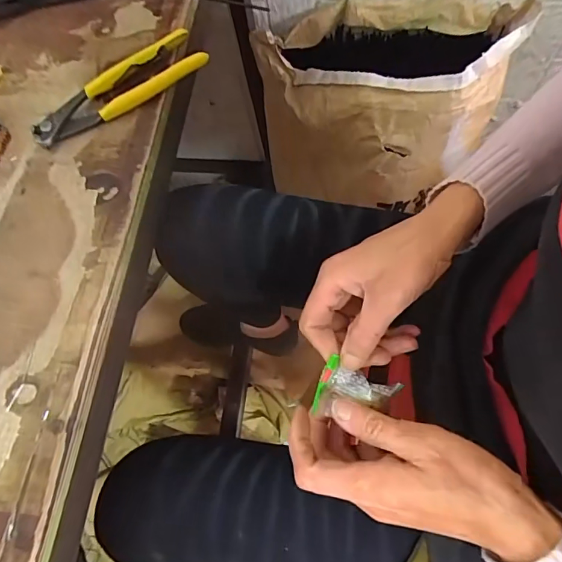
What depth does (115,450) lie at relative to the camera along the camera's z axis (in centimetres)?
98.3

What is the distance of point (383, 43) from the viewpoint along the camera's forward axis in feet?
2.212

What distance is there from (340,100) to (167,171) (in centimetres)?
56.9

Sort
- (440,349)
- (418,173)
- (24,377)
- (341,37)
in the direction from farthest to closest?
(341,37)
(418,173)
(440,349)
(24,377)

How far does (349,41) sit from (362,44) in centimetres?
2.3

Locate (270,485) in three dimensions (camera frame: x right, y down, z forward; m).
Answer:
(-0.008, 0.163, 0.344)

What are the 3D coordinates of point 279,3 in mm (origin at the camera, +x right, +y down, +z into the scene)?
(-2, -408, 633)

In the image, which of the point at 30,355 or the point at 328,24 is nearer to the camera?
the point at 30,355

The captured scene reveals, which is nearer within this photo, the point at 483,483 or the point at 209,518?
the point at 483,483

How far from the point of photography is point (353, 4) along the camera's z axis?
0.616 metres

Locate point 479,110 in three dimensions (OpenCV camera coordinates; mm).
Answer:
(255, -219, 552)

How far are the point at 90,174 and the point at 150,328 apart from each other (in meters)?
0.610

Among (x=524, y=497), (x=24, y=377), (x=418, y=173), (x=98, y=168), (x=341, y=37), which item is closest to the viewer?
(x=524, y=497)

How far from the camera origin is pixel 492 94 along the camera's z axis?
549mm

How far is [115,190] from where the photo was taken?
0.357m

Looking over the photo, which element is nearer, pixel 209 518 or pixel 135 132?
pixel 209 518

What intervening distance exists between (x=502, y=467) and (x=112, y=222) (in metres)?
0.319

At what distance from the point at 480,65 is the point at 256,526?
53.4 cm

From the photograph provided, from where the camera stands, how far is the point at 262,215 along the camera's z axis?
42.1 centimetres

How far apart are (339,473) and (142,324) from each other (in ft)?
2.446

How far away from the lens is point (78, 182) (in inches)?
14.30

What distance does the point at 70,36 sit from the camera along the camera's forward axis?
16.76 inches

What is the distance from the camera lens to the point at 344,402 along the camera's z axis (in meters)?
0.280
